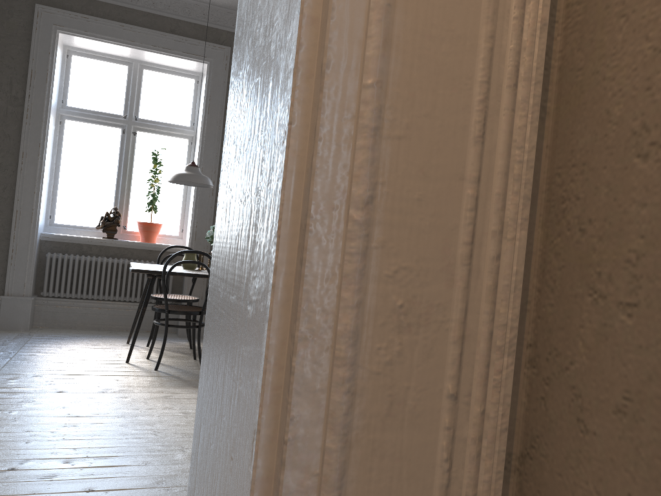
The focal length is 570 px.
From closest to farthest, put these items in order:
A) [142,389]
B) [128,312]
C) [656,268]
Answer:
[656,268] → [142,389] → [128,312]

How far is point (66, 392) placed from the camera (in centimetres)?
344

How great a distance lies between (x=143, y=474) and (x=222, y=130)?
13.4ft

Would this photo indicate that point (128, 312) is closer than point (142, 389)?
No

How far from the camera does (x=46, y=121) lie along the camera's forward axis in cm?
525

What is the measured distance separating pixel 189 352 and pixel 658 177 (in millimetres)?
4991

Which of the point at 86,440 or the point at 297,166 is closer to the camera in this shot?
the point at 297,166

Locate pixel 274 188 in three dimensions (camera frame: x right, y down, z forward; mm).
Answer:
(-66, -48, 469)

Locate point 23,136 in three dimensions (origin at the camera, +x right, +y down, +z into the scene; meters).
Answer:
(-3.01, -1.01, 5.18)

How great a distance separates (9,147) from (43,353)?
2016mm

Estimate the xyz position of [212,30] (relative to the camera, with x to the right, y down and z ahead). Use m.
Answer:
(-1.45, -2.21, 5.79)

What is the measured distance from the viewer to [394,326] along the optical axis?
453mm

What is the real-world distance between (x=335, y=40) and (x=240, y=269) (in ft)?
0.82

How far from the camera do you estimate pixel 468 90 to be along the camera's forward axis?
47 centimetres

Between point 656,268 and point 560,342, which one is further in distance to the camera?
point 560,342

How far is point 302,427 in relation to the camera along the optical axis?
432 mm

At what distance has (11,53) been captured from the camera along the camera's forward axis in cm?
516

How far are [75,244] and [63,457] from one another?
11.7 feet

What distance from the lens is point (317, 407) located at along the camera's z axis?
0.44 meters

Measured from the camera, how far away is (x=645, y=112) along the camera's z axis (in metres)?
0.44

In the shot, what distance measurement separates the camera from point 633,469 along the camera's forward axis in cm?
42

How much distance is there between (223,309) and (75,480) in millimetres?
2090

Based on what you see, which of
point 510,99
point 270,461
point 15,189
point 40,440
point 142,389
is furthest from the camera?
point 15,189
